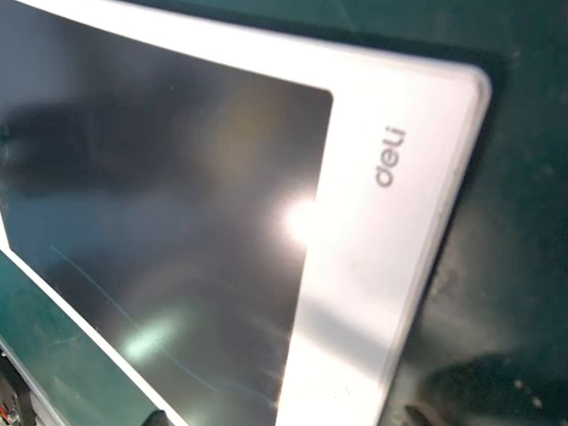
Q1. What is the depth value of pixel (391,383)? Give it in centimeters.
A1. 9.7 cm

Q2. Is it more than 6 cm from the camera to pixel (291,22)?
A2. Yes

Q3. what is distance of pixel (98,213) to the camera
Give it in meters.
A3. 0.162 m

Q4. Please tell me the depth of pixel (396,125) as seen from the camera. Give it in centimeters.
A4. 7.8 cm

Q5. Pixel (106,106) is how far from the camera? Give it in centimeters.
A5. 13.5 cm

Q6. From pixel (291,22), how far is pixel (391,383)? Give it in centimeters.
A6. 8.2 cm

